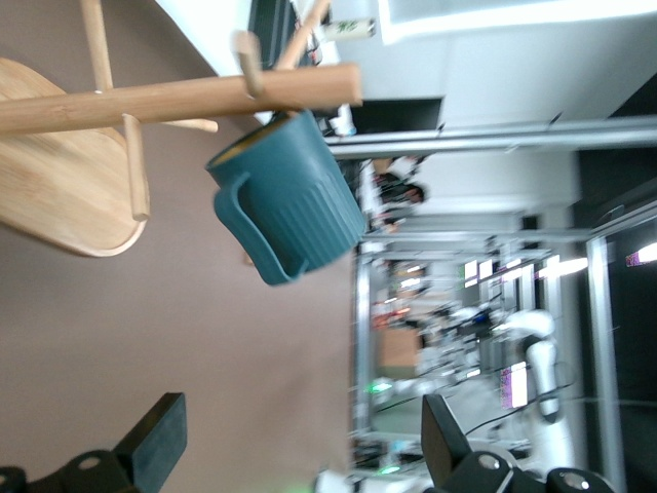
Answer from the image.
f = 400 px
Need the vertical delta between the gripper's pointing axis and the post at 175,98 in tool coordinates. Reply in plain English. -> The gripper's vertical error to the post at 175,98, expressed in its own frame, is 6.0 inches up.
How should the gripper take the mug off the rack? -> Grip the mug securely and ease its handle clear of the peg without knocking the wooden rack.
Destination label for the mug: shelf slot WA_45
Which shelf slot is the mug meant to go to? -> Shelf slot WA_45
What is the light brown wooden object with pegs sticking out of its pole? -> It is a wooden mug rack.
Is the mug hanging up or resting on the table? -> Hanging up
